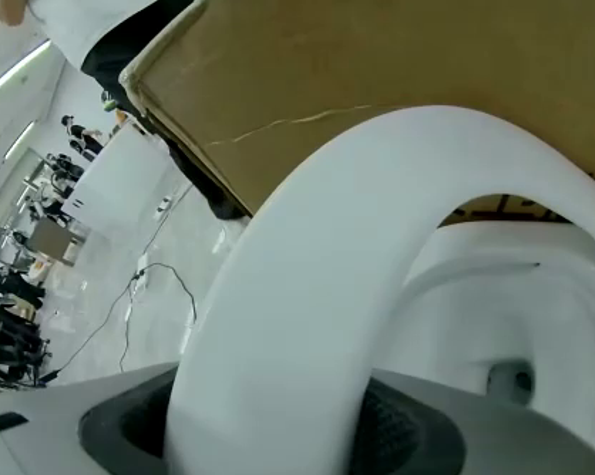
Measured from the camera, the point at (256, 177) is 248 mm away.
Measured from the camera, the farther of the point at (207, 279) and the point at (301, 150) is the point at (207, 279).
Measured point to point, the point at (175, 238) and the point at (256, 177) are 1026 mm apart.
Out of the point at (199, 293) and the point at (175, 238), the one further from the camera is the point at (175, 238).
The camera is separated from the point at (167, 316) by 801 mm.
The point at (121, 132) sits 1426 mm from the camera.
